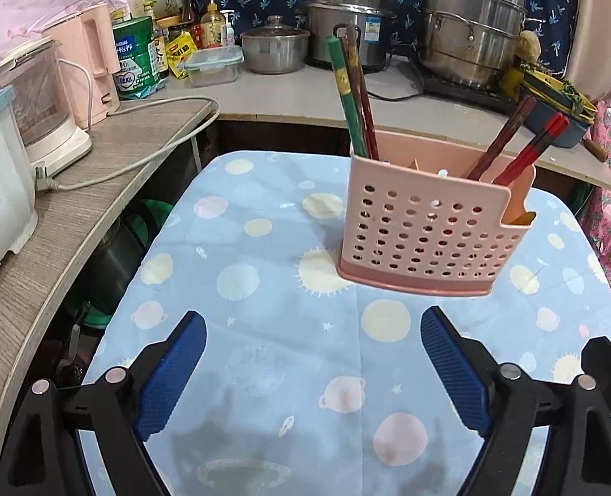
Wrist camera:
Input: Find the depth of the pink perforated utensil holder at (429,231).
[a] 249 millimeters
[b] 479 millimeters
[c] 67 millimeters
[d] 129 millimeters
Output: a
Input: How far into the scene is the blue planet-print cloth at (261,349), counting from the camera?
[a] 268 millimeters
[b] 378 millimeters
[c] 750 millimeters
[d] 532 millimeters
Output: a
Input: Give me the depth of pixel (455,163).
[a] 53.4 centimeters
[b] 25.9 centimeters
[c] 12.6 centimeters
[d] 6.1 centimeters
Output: b
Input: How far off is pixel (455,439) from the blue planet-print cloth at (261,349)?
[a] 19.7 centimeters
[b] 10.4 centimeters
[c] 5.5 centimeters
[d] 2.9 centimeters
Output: a
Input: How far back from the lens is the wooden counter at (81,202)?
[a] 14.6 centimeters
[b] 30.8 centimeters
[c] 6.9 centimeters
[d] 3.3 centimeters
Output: b
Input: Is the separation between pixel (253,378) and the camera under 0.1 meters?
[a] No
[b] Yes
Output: a
